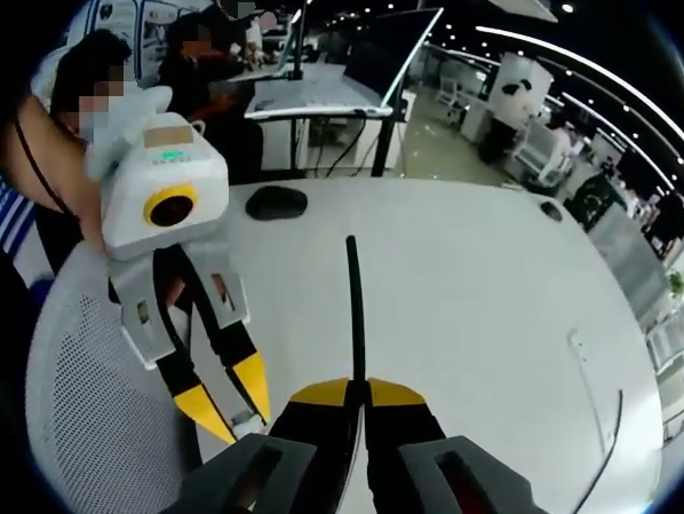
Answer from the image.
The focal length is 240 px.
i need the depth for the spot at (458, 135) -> approximately 338 cm
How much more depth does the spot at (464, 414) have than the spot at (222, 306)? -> approximately 7 cm
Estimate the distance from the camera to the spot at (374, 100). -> approximately 37 cm
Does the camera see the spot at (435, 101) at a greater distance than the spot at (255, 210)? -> yes
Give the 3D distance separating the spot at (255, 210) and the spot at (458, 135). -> approximately 417 cm
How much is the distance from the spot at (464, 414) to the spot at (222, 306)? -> approximately 27 cm
